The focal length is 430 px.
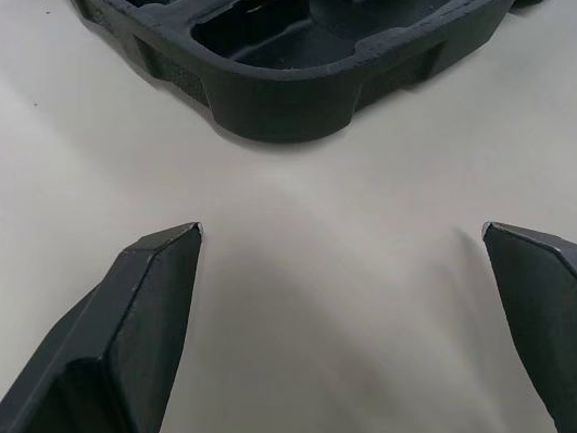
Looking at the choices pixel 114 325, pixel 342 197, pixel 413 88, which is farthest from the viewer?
pixel 413 88

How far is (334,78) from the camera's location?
0.339ft

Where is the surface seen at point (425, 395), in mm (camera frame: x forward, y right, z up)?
(91, 30, -39)

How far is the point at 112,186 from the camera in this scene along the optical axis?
120mm

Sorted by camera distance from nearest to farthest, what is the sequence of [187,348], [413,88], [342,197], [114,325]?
[114,325]
[187,348]
[342,197]
[413,88]

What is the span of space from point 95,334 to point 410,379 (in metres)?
0.066

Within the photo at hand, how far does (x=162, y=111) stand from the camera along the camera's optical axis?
0.444 ft

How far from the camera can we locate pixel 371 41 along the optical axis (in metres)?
0.111

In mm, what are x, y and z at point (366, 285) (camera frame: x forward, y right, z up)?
(105, 19, -17)

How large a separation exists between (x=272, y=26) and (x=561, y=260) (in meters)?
0.109

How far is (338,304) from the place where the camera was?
0.102 m

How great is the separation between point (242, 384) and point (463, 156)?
0.297 feet

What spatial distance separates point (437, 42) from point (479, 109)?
0.030m

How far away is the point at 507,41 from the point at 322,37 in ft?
0.244

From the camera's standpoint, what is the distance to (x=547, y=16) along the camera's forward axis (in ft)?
0.555

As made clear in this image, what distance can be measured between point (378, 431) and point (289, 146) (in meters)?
0.080

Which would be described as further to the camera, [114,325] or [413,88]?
[413,88]

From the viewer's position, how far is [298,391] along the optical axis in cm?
9.1

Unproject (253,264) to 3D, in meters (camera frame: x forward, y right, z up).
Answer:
(0.108, -0.009, -0.012)

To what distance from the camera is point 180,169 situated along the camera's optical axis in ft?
0.405

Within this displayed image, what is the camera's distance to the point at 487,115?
5.35 inches

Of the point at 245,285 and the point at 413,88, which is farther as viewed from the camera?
the point at 413,88
